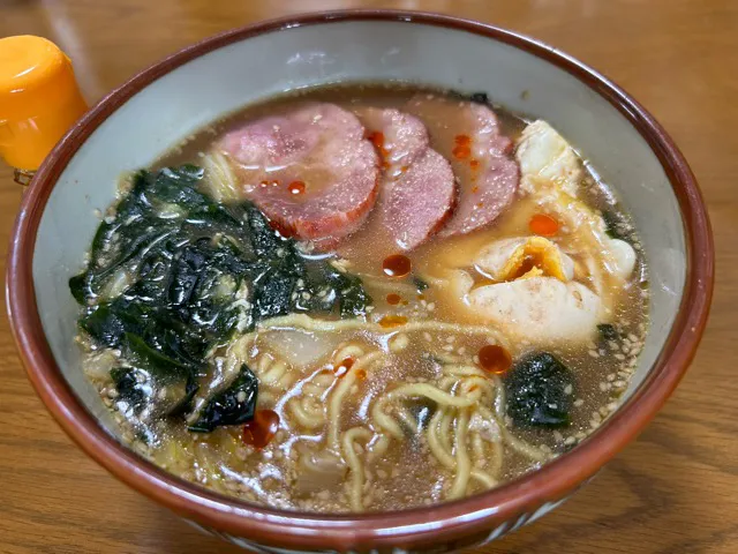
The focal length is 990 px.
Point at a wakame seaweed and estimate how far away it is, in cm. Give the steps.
Location: (194, 287)
Edges: (78, 301), (358, 278)
Apparent size = sqrt((358 - 78)^2 + (301 - 278)^2) = 281 px
Real size ≈ 7.8 cm
Depth = focal length * real size / apparent size = 990 * 7.8 / 281 = 27.5 cm
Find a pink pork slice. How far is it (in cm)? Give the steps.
Location: (307, 170)
Edges: (228, 133), (374, 201)
Apparent size = sqrt((374 - 228)^2 + (201 - 133)^2) = 161 px
Real size ≈ 5.0 cm
Depth = focal length * real size / apparent size = 990 * 5.0 / 161 = 30.7 cm
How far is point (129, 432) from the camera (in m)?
0.245
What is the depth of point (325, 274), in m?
0.278
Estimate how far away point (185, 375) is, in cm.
25.5
